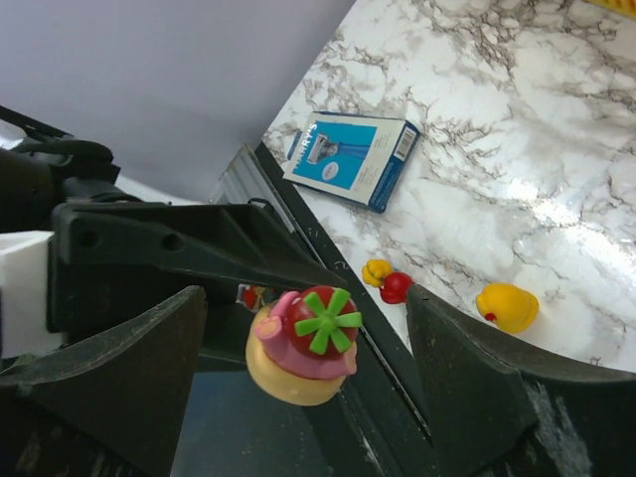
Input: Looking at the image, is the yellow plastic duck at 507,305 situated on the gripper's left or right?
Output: right
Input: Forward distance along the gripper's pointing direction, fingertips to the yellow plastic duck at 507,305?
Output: 7.9 cm
